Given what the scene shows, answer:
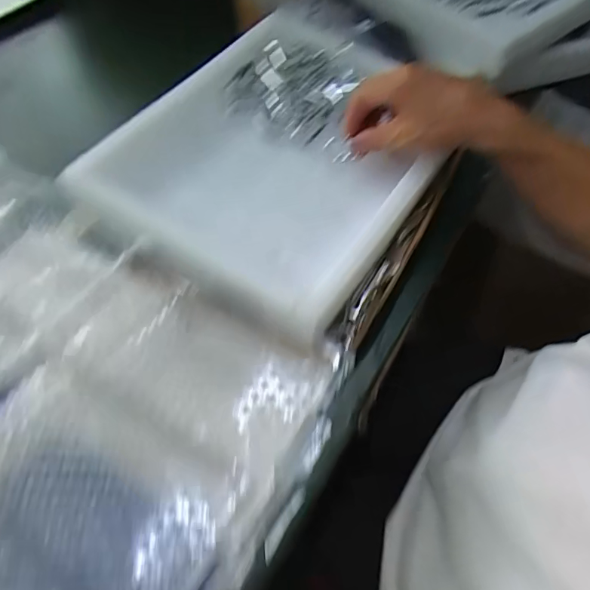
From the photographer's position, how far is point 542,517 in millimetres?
283

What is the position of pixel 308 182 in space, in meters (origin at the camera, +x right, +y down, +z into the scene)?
(0.014, -0.114, 0.463)

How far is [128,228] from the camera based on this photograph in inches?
17.03

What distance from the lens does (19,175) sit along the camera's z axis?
1.475ft

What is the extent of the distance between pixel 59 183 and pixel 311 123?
25.6 cm

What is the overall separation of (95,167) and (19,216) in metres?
0.09

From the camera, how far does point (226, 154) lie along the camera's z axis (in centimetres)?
45.0

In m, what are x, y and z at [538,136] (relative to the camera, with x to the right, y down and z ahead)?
(0.218, -0.142, 0.405)

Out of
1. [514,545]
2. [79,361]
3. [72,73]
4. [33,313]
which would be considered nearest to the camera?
[514,545]

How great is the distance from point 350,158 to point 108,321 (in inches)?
11.29

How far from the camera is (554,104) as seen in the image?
0.94 metres

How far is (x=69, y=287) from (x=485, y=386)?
1.391 ft

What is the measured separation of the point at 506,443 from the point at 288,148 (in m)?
0.34

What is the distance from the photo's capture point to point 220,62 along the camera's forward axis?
1.612 ft

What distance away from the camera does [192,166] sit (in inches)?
17.32

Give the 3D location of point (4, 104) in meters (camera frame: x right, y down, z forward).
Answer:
(-0.499, -0.327, 0.796)

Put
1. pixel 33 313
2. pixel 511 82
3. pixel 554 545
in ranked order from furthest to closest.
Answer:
pixel 511 82 → pixel 33 313 → pixel 554 545

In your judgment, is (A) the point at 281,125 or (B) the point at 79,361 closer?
(B) the point at 79,361

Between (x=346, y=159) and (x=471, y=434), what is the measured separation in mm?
285

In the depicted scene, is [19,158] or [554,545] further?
[19,158]

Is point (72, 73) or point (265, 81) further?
point (72, 73)

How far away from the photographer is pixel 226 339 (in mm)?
418

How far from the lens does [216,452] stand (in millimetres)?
379
